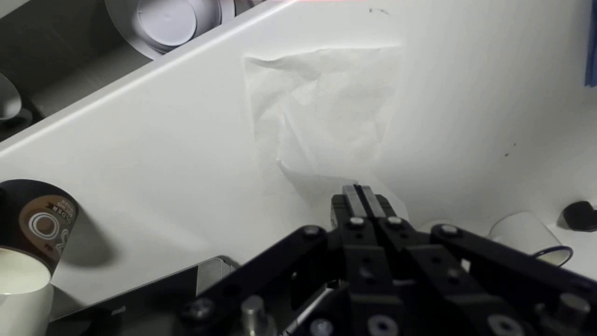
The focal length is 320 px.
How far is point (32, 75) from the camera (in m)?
0.466
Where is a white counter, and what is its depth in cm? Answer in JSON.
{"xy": [140, 168], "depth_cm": 36.4}
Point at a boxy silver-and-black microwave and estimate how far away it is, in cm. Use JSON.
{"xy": [140, 298], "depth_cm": 50.8}
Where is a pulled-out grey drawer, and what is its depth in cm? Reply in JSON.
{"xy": [56, 46], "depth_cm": 44.6}
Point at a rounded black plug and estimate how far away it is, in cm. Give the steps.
Location: (580, 215)
Endpoints: (579, 201), (579, 230)
Size in pixels = 230 − 201 = 29 px
Physical size ≈ 5.0 cm
Depth = focal length × physical size / size in pixels = 320 × 5.0 / 29 = 55.2 cm
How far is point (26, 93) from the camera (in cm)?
48.1
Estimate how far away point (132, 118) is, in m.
0.321
